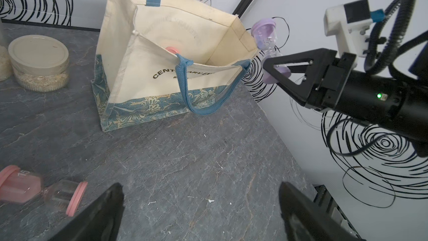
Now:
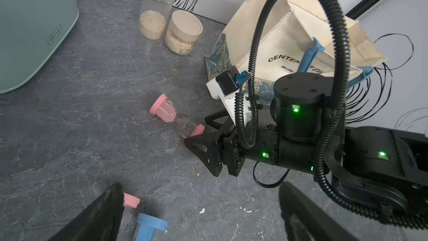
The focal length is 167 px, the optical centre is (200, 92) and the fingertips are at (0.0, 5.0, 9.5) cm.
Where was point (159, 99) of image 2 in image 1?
out of view
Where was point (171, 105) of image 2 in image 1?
[26, 176]
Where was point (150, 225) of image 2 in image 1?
out of view
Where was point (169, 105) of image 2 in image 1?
[19, 178]
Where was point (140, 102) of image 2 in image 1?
out of view
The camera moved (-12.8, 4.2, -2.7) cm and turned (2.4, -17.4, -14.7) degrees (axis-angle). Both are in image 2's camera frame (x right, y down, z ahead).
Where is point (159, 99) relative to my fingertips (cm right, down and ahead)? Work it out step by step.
In image 1: out of view, so can't triangulate
Depth ~ 30.2 cm
Right of the camera ~ -7.5 cm
Down from the camera ~ 1.1 cm
From the fingertips = (right, down, depth) - fingertips = (-7.5, 1.1, 30.2) - (0.0, 5.0, 9.5) = (-7.5, -3.9, 20.7) cm
Between the fingers? no
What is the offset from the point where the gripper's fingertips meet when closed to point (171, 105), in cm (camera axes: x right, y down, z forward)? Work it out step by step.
In image 1: (26, 176)
Lens distortion: small
Corrected for the turn = (26, 176) rotated by (-2.4, 17.4, 14.7) degrees = (95, 133)
Parallax in x = 95 - 171 = -76 px
Pixels from centre = 95 - 200 = -105 px
Depth = (focal length * move right - pixels from centre * move ahead) / parallax = (167 * (-12.8) - (-105) * (-2.7)) / (-76) = (-2137.6 - 283.5) / (-76) = -2421.1 / (-76) = 31.9 cm
Right of the camera ~ -5.4 cm
Down from the camera ~ 2.2 cm
From the fingertips = (right, down, depth) - fingertips = (-5.4, 2.2, 31.9) - (0.0, 5.0, 9.5) = (-5.4, -2.8, 22.4) cm
Between the fingers? no
